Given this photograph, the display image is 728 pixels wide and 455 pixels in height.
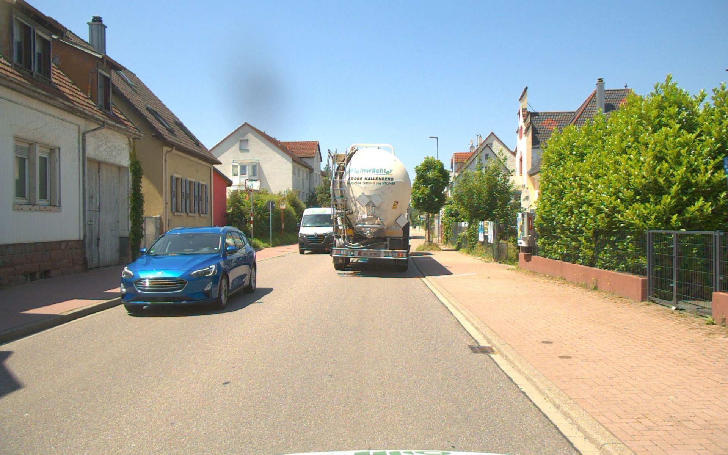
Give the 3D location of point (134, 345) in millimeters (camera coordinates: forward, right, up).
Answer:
(8227, -3161, -1554)

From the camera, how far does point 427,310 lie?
11291 millimetres

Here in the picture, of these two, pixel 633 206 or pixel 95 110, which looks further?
pixel 95 110

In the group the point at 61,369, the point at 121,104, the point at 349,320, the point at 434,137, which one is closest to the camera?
the point at 61,369

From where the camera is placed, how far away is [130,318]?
10706mm

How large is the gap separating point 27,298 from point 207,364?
7612 millimetres

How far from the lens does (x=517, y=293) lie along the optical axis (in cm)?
1347

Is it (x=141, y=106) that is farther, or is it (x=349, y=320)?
(x=141, y=106)

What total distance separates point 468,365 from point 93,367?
421 centimetres

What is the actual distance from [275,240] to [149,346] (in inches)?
1281

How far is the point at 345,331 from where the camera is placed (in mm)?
9042

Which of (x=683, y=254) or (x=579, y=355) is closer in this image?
(x=579, y=355)

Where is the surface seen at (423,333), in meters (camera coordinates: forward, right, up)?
(8.91, 0.78, -1.52)

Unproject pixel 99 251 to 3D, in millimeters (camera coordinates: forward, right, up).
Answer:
(20530, -9060, -900)

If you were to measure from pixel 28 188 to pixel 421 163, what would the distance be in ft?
74.8

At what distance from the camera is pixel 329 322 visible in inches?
386

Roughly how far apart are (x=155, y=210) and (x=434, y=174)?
15.6 meters

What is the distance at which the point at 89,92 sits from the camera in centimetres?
1983

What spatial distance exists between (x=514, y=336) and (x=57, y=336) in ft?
21.6

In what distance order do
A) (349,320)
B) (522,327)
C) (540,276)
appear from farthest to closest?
(540,276)
(349,320)
(522,327)

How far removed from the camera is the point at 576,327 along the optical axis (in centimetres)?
896

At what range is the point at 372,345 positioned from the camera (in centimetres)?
797

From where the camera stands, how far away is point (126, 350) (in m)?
7.78
